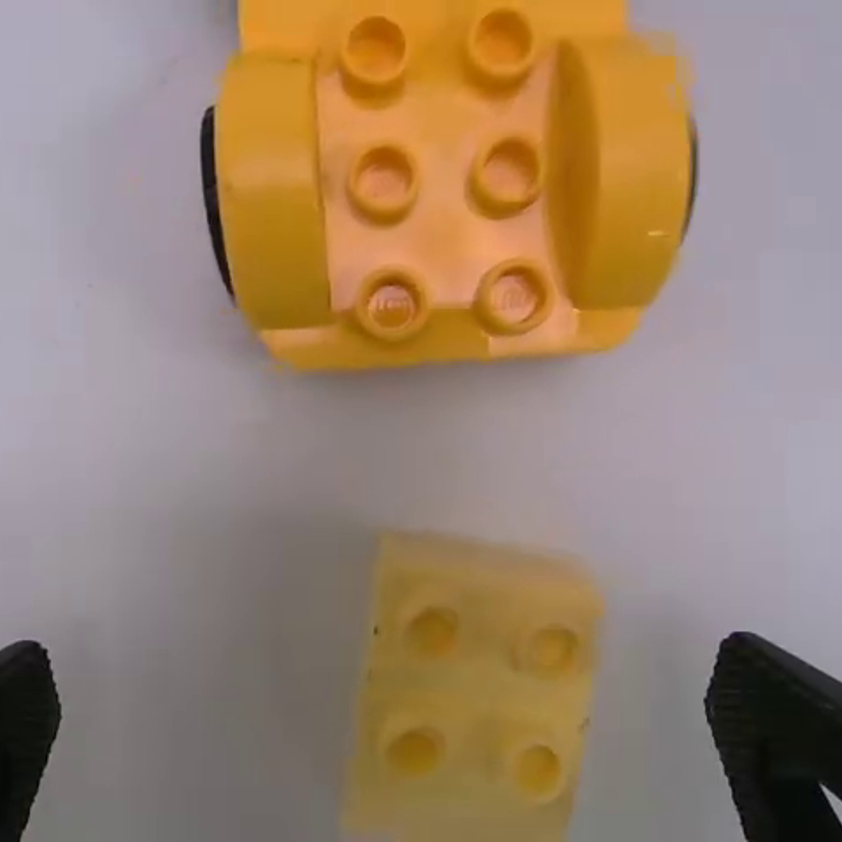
Quick check: the curved yellow block at (271, 209) wider than 0.9 inches? Return a boolean.
False

